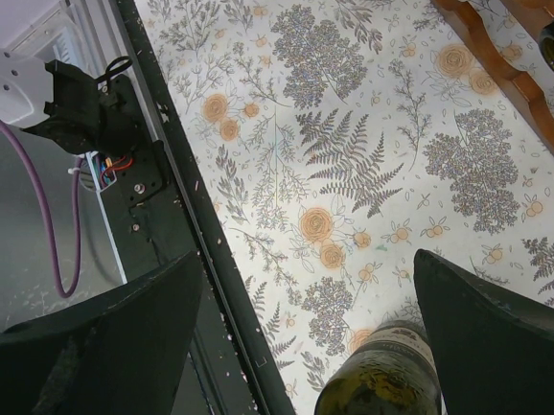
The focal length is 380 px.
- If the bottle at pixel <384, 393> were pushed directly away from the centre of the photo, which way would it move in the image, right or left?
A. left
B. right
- B
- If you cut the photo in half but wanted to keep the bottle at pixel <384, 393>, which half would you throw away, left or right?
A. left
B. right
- A
